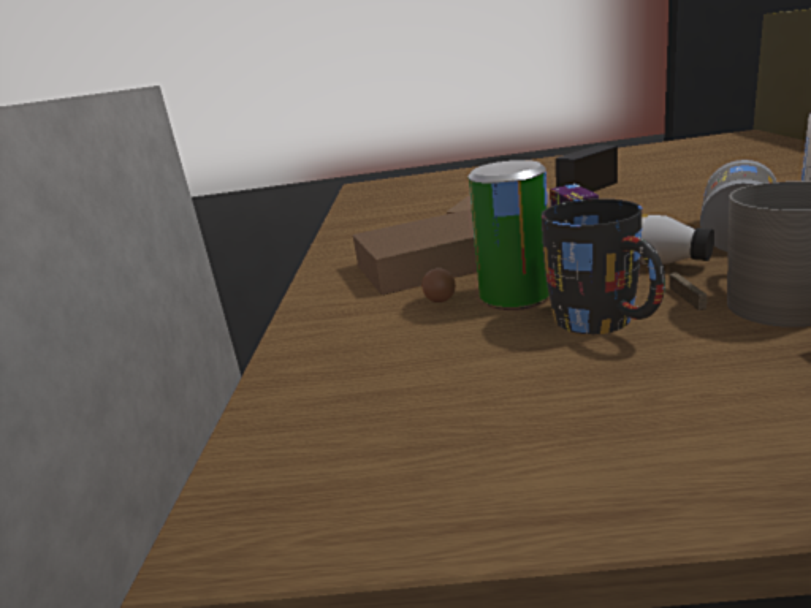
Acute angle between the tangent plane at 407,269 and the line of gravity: 0°
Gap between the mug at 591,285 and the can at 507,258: 0.012 m
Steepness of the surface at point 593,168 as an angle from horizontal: 90°
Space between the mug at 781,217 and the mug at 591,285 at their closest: 0.065 m
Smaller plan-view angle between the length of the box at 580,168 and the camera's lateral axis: 36°
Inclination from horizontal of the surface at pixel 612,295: 86°
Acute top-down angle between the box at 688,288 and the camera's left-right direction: 87°
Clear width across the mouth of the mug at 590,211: 0.071 m
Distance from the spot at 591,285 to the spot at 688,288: 0.106 m
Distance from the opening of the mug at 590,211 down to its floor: 0.086 m
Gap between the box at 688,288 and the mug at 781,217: 0.016 m
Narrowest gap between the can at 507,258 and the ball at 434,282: 0.022 m
